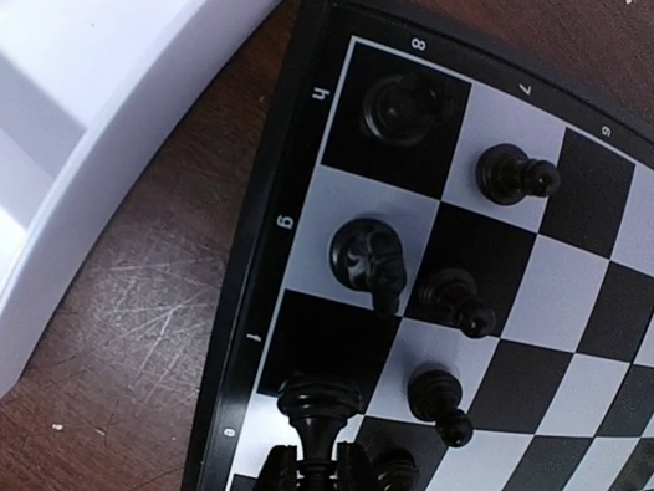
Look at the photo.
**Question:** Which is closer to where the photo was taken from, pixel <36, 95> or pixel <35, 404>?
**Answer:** Pixel <36, 95>, I think.

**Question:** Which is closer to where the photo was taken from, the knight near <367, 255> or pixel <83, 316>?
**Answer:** The knight near <367, 255>, I think.

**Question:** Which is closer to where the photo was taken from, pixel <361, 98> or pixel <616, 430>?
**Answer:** Pixel <361, 98>, I think.

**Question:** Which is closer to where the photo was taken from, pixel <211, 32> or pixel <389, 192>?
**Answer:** Pixel <211, 32>, I think.

